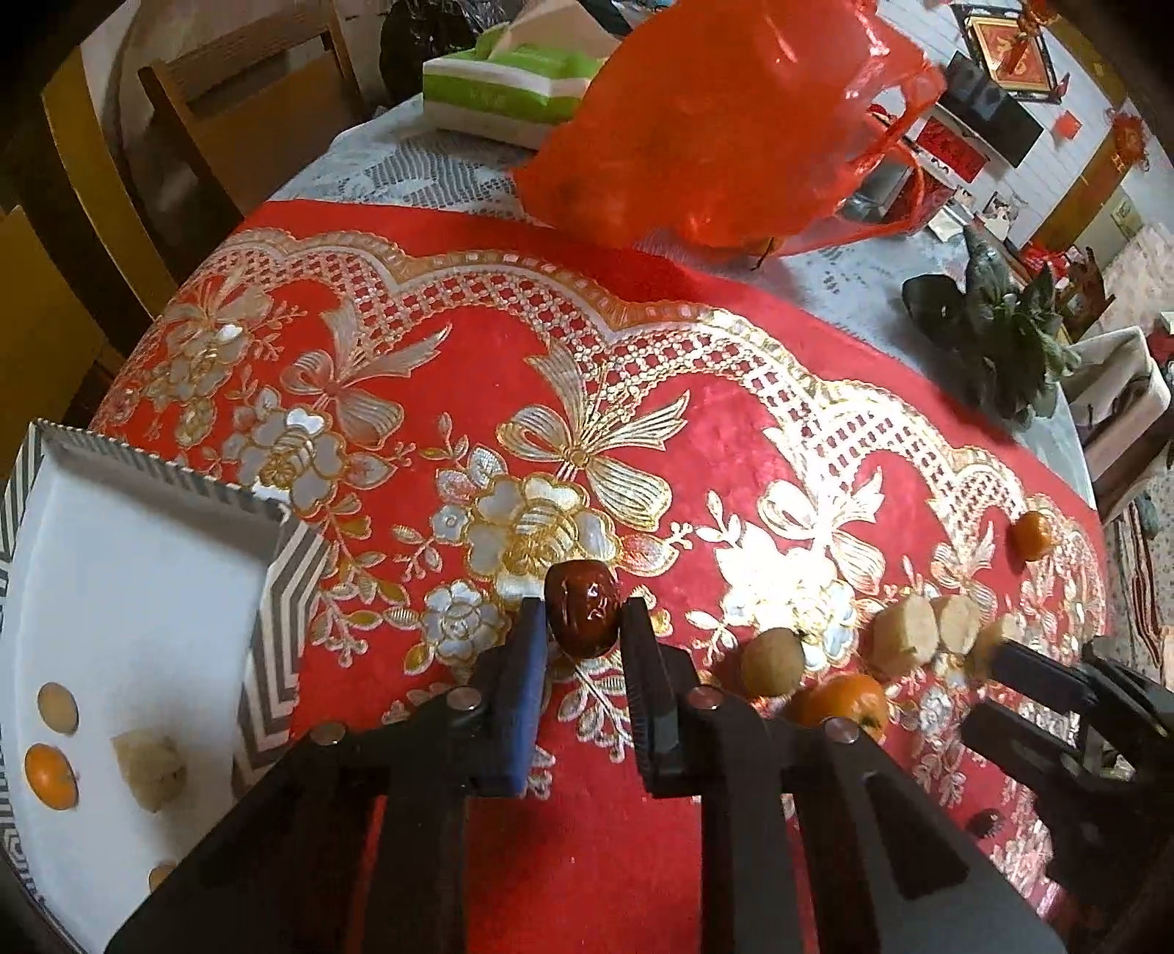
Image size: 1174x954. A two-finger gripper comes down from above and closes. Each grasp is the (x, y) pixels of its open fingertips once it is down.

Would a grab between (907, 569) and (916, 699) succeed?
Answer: Yes

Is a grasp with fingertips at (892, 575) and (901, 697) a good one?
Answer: Yes

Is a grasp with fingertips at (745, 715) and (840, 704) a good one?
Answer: No

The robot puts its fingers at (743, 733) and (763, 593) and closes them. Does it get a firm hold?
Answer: Yes

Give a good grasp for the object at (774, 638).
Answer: [[728, 736], [785, 592]]

